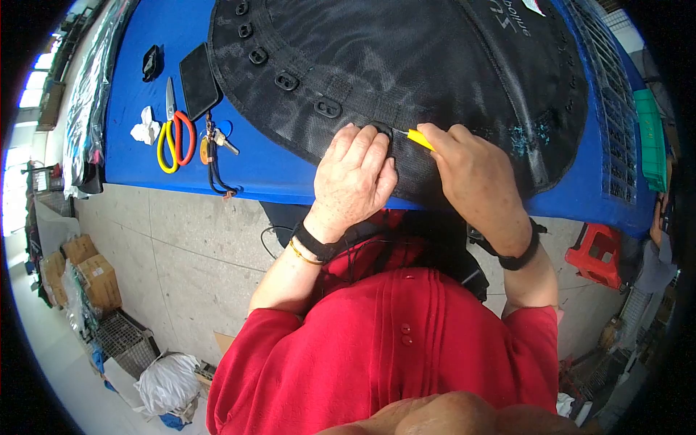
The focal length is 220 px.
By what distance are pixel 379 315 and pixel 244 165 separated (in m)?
0.29

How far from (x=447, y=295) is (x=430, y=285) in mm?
27

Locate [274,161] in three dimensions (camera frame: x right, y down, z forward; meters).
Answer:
(-0.108, -0.076, 0.319)

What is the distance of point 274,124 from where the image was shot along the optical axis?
0.967 feet

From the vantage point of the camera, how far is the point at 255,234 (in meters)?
1.12

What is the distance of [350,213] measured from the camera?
0.960 ft

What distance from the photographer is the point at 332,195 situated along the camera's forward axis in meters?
0.29

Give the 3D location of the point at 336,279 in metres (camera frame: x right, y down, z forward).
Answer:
(-0.017, 0.126, 0.405)

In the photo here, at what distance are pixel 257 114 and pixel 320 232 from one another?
0.20 m

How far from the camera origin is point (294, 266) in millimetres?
321

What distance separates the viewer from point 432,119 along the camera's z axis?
28.5 centimetres

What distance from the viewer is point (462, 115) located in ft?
0.91

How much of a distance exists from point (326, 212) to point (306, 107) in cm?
15.4

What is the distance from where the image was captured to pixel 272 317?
30.1cm

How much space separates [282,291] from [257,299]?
5.7 cm

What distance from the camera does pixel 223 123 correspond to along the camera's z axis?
310 millimetres

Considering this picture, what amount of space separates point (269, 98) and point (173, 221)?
4.505 feet

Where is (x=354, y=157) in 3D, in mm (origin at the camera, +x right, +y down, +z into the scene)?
(10, -65, 260)
